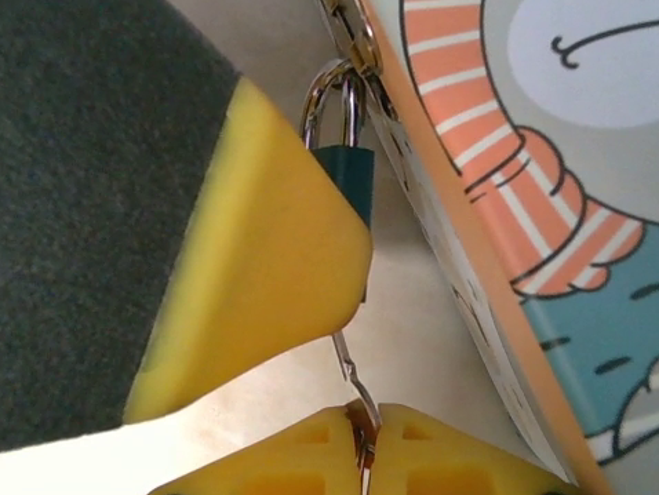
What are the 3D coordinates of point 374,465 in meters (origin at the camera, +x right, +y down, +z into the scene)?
(0.006, 0.028, 0.071)

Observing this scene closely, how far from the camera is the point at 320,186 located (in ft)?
0.21

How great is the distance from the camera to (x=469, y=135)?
5.5 cm

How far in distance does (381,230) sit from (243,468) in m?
0.07

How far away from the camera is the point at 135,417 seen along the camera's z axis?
0.174 feet

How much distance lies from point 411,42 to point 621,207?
28 mm

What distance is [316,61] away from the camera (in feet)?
0.46

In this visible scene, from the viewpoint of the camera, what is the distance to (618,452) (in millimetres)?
53

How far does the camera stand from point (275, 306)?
64 millimetres

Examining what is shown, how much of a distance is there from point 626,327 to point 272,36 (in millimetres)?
118

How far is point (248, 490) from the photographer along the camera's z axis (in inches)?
2.78

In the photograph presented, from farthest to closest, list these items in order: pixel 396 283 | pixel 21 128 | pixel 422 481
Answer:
pixel 396 283 > pixel 422 481 > pixel 21 128

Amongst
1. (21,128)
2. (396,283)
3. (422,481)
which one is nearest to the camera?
(21,128)

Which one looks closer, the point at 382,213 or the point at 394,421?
the point at 394,421

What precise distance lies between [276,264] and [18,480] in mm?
115

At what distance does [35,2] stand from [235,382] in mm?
102

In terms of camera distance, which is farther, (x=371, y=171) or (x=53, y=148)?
(x=371, y=171)

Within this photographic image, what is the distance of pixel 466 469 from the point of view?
2.78 inches

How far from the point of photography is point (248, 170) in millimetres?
52

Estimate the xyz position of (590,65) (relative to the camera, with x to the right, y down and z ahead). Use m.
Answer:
(0.027, -0.019, 0.055)

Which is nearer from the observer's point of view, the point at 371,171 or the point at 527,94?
the point at 527,94

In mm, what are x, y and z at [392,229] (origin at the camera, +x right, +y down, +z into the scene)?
(15, -4, 130)

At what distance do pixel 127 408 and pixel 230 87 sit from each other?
32mm
